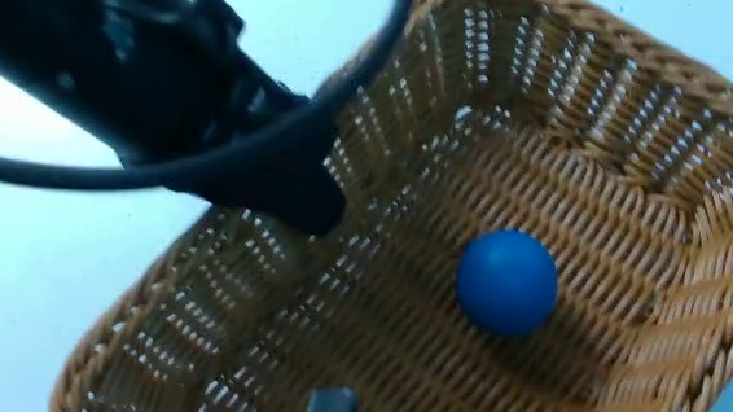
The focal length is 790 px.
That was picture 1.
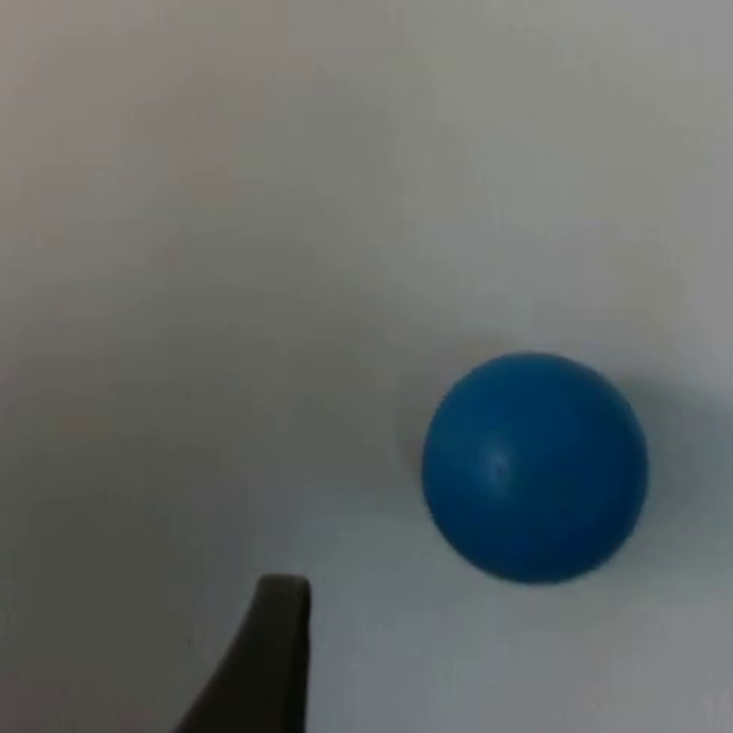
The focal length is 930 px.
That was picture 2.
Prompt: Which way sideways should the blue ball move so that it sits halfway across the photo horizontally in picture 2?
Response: left

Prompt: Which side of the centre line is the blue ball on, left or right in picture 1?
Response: right

